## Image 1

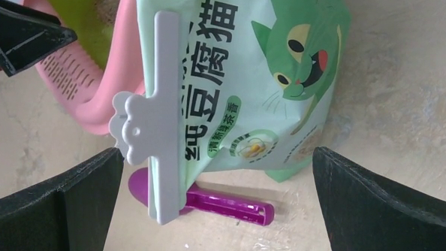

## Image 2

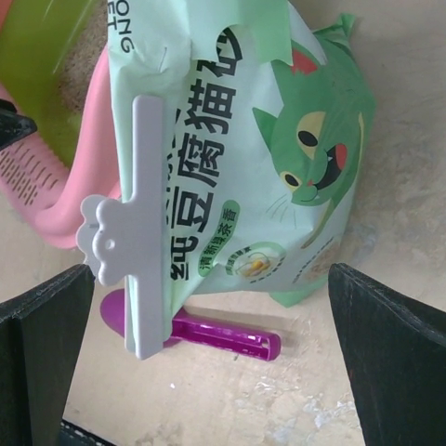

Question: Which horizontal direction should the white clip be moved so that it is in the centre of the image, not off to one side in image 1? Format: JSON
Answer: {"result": "right"}

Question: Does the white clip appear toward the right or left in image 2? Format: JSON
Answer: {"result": "left"}

